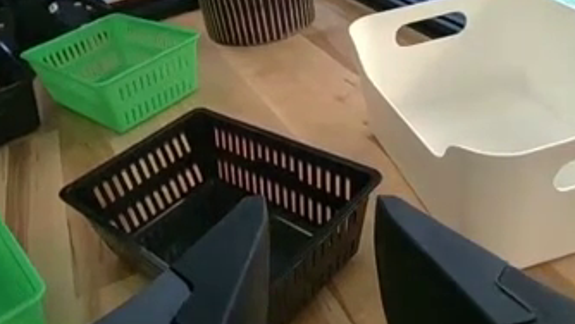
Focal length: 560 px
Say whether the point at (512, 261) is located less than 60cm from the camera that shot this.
Yes.
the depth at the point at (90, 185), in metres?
The camera is 0.335m from the point at (90, 185).
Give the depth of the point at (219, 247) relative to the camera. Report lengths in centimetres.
8.1cm, roughly.
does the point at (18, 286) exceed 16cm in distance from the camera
Yes.
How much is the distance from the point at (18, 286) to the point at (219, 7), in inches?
roughly 14.4in
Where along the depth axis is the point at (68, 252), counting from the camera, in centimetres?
Depth: 36.6cm.
